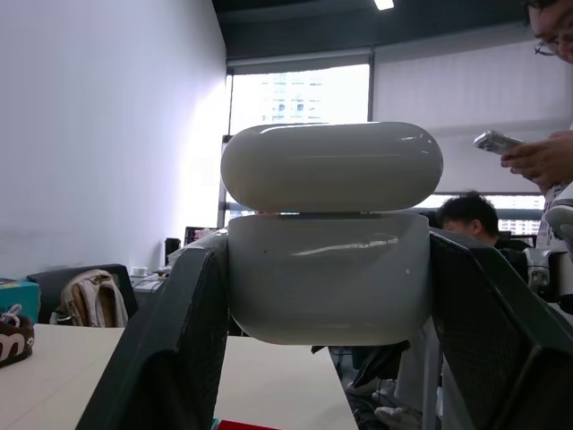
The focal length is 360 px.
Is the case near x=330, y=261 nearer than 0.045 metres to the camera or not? no
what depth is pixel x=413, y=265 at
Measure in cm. It's about 8.6 centimetres away.
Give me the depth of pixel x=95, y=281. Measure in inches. I'd say 46.5 inches.
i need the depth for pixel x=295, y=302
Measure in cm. About 8.5 centimetres from the camera.
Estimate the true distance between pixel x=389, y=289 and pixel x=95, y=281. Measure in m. My estimate is 1.296 metres.
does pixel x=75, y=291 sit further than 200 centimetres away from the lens no
